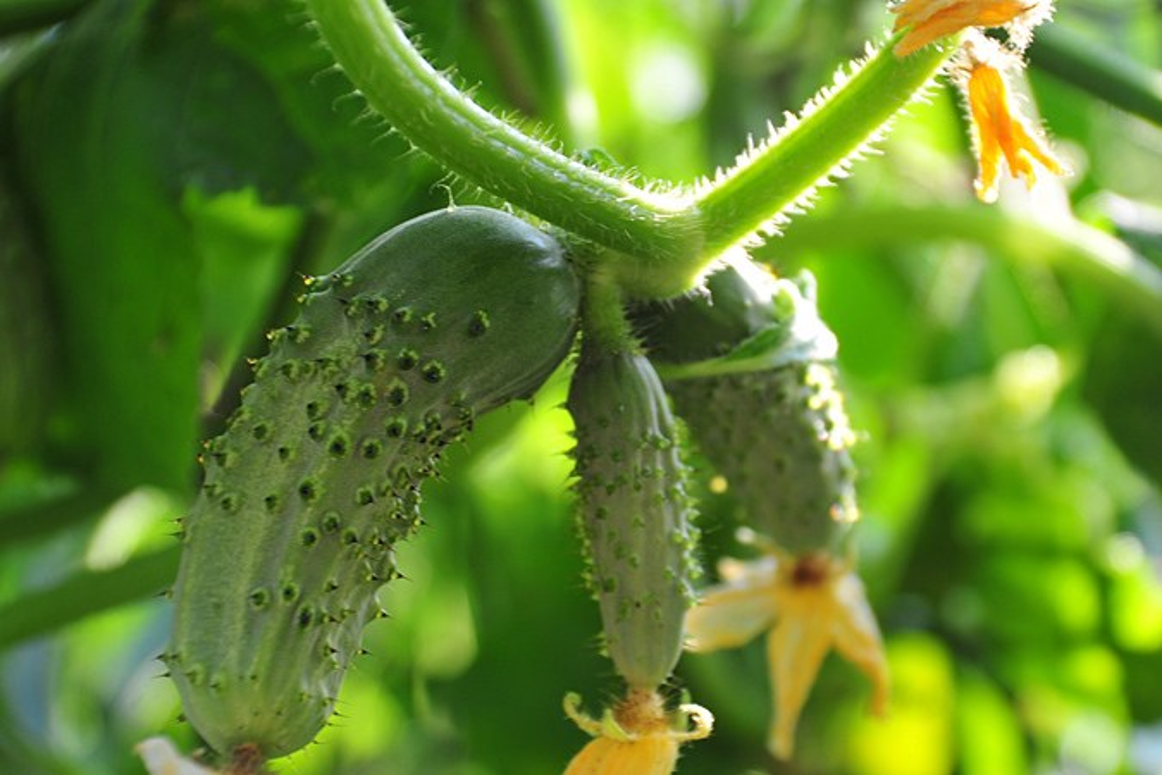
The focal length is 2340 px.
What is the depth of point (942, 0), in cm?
29.3
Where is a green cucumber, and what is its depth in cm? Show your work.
Location: (352, 460)
Opposite edges: (197, 729), (501, 212)
Size in the image = √((501 − 197)² + (729 − 212)²) = 600 px
Physical size ≈ 7.7 cm
Depth = focal length × physical size / size in the image = 2340 × 7.7 / 600 = 30.0 cm
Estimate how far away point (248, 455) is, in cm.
29.7
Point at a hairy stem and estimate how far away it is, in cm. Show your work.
Location: (815, 143)
Opposite edges: (708, 233), (952, 47)
Size in the image = √((952 − 708)² + (233 − 47)²) = 307 px
Physical size ≈ 4.1 cm
Depth = focal length × physical size / size in the image = 2340 × 4.1 / 307 = 31.3 cm
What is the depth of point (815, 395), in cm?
35.8
